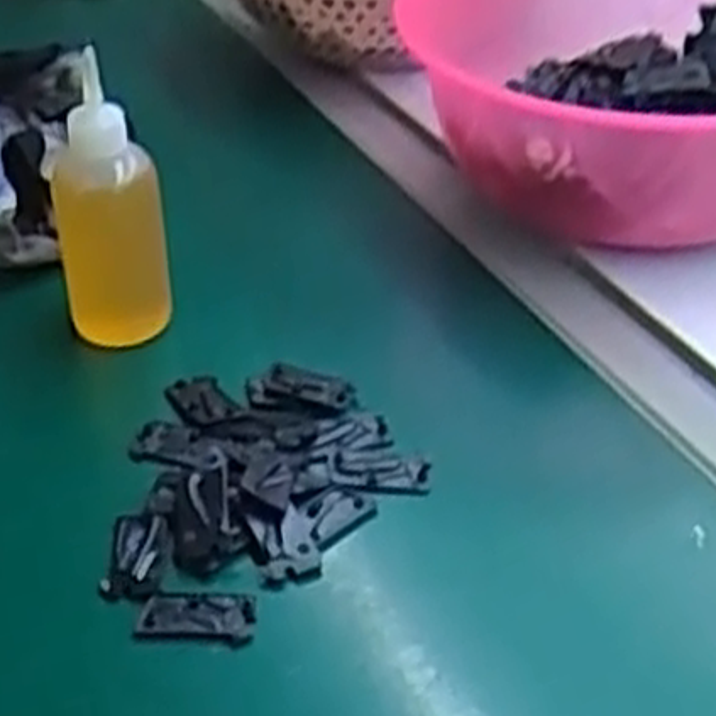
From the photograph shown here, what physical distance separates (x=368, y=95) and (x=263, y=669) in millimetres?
344

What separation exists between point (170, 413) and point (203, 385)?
19mm

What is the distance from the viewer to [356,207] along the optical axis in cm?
61.3

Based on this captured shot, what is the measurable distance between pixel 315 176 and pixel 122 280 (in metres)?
0.172

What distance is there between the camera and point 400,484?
17.04 inches

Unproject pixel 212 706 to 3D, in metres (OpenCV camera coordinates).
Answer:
(-0.040, 0.096, 0.363)

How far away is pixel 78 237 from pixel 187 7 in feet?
1.048

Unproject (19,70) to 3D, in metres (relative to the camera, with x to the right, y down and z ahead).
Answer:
(-0.139, -0.118, 0.550)

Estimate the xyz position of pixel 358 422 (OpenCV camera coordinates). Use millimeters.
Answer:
(0, 22, 453)

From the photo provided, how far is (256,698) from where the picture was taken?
0.366 metres

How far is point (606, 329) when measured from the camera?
523mm

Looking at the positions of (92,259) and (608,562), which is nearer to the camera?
(608,562)

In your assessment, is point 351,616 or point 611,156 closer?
point 351,616

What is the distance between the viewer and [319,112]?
66.3cm

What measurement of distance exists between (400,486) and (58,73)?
0.239m

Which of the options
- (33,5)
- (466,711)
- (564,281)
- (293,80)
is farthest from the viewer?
(33,5)

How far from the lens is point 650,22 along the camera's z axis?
596mm

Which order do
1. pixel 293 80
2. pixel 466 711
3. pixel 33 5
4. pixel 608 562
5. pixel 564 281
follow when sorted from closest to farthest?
1. pixel 466 711
2. pixel 608 562
3. pixel 564 281
4. pixel 293 80
5. pixel 33 5

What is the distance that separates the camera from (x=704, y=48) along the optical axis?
1.843 feet

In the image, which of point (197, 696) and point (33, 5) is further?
point (33, 5)

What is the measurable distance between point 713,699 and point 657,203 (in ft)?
0.608

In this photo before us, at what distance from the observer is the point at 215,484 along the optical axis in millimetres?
416

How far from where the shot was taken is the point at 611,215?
0.489 metres
